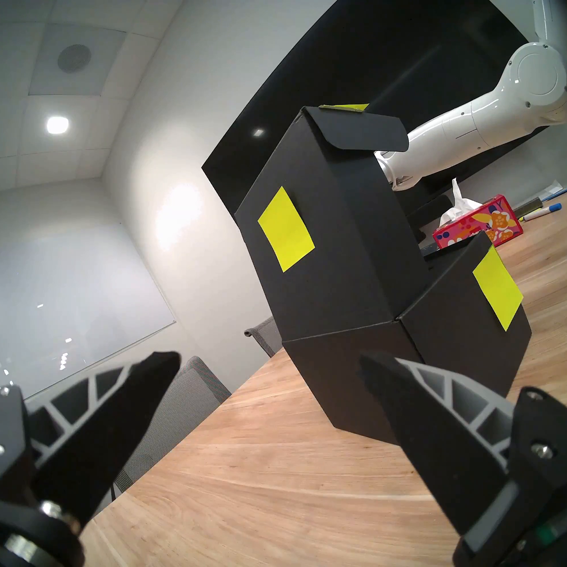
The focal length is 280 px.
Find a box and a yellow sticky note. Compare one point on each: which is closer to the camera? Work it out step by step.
Box: at (360, 288), depth: about 25.5 cm
Yellow sticky note: at (281, 223), depth: about 32.4 cm
Comparison: 25.5 < 32.4
Closer to the camera: box
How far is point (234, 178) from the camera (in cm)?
161.6
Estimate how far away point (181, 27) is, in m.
1.649
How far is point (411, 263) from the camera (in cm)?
25.6
